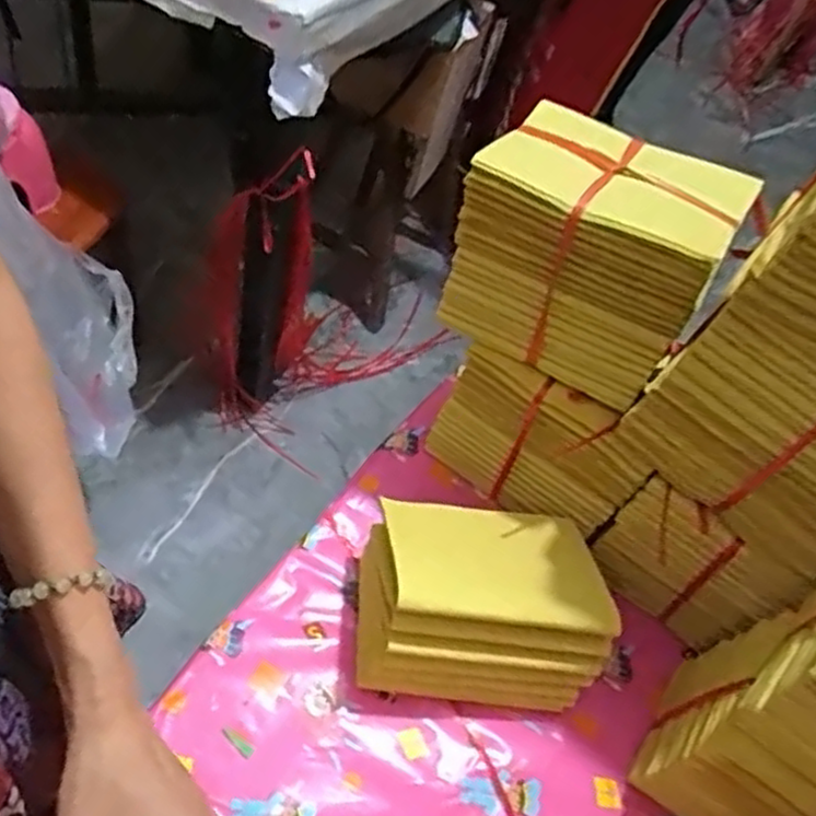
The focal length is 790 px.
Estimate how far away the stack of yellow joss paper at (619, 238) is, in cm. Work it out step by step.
Endpoints: (464, 178), (703, 297)
Actual size ~ 19.3 cm
Apparent size = sqrt((703 - 464)**2 + (297 - 178)**2) = 267 px
Distance = focal length * actual size / apparent size = 790 * 19.3 / 267 = 57.1 cm
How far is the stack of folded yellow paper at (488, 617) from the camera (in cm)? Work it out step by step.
Endpoints: (357, 610), (619, 612)
Actual size ~ 20.3 cm
Apparent size = sqrt((619 - 357)**2 + (612 - 610)**2) = 262 px
Distance = focal length * actual size / apparent size = 790 * 20.3 / 262 = 61.2 cm
